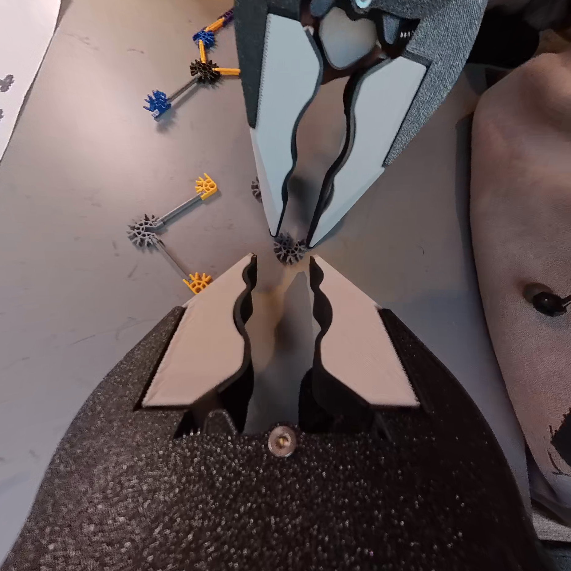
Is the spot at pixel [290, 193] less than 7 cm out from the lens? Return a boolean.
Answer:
False
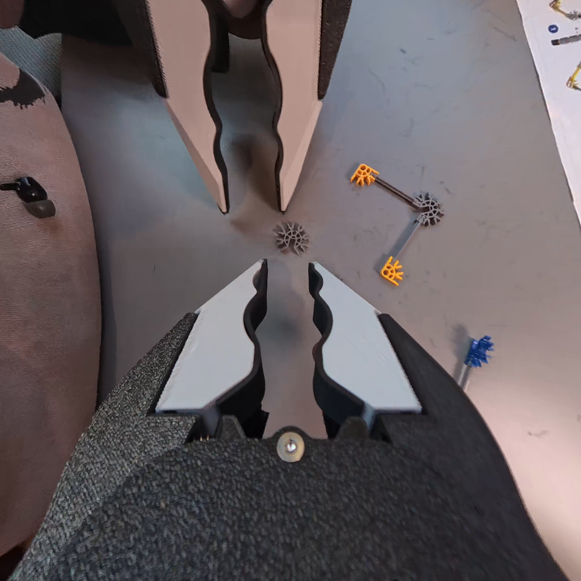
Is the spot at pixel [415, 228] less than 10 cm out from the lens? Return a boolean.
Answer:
False
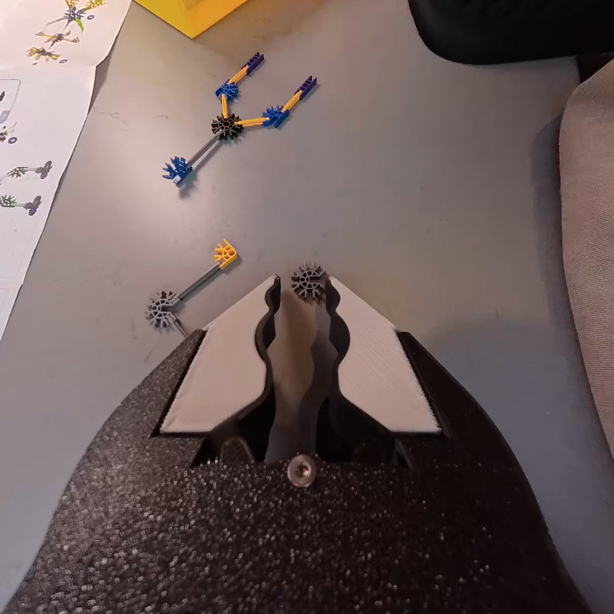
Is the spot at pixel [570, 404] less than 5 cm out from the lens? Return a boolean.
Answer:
False
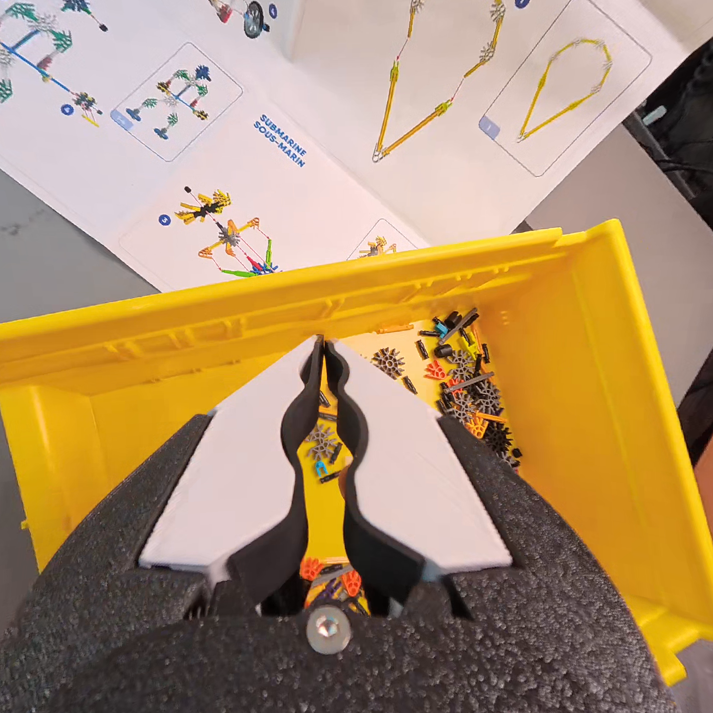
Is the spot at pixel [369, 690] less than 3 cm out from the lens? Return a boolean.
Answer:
False
